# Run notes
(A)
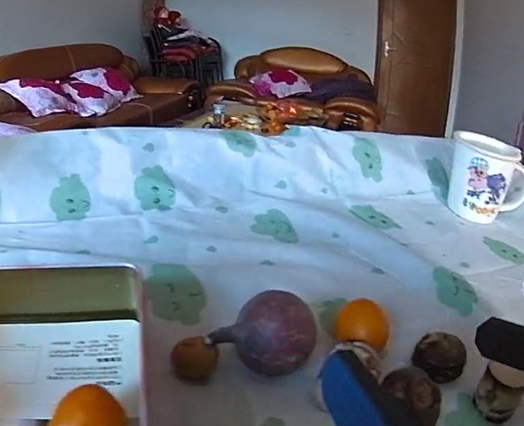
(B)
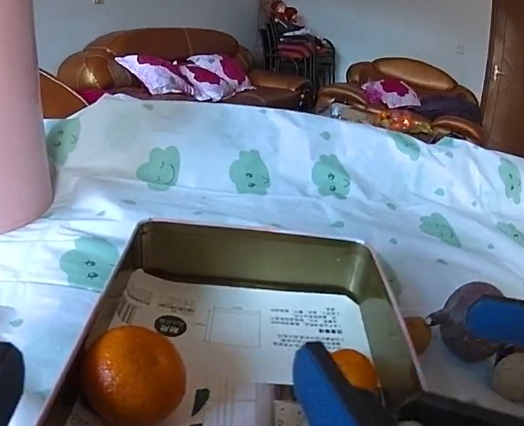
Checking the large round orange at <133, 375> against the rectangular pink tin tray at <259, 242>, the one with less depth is the large round orange.
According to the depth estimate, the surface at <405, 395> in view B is seventeen centimetres from the camera.
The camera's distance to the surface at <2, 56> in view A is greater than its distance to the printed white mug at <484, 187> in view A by one hundred ninety-five centimetres.
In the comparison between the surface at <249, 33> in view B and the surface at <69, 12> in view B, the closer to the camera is the surface at <69, 12> in view B.
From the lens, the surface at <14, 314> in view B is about twenty-one centimetres away.
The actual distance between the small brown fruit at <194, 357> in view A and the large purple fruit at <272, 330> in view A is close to five centimetres.
